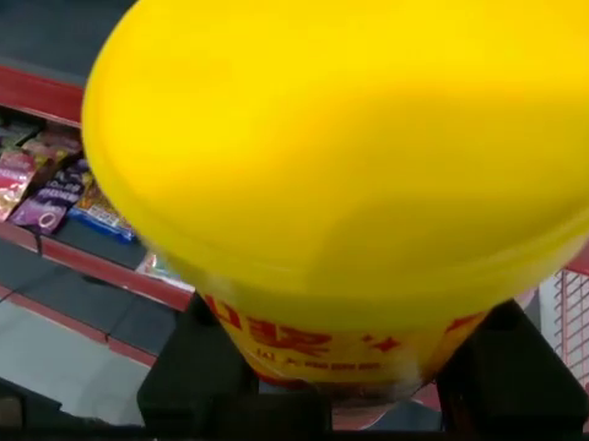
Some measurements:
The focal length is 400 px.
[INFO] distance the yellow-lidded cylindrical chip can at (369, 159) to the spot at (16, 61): 497 mm
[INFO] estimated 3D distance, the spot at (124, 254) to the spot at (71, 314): 536 mm
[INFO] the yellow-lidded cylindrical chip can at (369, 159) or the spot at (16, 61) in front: the yellow-lidded cylindrical chip can at (369, 159)
